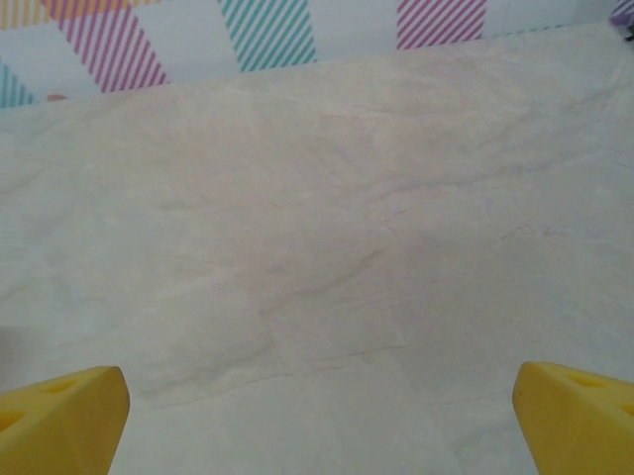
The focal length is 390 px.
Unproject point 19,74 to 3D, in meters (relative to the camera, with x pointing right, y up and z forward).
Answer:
(-0.340, 0.191, 0.447)

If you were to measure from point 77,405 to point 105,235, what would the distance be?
0.931 ft

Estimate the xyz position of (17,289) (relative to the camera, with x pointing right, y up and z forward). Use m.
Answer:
(-0.236, -0.041, 0.309)

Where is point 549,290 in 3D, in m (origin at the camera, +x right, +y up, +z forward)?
(0.148, -0.032, 0.240)

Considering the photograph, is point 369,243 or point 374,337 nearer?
point 374,337

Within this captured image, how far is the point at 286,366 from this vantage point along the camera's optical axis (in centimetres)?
24.0

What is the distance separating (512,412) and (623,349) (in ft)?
0.242

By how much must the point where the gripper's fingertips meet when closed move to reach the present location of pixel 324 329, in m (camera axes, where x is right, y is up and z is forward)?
(0.006, -0.023, 0.157)

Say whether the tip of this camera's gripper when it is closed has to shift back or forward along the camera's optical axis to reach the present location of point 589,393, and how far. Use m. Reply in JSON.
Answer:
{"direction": "back", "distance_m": 0.021}

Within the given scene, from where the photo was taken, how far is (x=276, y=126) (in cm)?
36.9

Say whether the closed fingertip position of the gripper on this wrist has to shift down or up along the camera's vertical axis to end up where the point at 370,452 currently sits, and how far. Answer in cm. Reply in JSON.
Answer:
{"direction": "down", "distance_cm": 8.0}

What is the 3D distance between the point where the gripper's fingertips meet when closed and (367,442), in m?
0.142

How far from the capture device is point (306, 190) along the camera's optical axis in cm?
31.8

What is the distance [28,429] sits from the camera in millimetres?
64

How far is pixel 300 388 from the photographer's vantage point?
0.760ft

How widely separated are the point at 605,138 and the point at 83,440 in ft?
1.222

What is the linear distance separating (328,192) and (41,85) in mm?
394

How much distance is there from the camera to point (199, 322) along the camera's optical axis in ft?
0.875

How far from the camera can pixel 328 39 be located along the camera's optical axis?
0.412m

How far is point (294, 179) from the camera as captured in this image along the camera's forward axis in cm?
32.7

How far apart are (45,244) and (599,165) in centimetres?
44.9

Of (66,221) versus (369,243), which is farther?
(66,221)

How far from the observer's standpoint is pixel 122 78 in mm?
450

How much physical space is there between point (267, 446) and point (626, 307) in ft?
0.735

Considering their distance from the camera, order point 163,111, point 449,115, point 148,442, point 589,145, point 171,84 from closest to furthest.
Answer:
point 148,442 → point 589,145 → point 449,115 → point 163,111 → point 171,84

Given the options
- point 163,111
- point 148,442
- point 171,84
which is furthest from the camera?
point 171,84

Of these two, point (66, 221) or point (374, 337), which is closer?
point (374, 337)
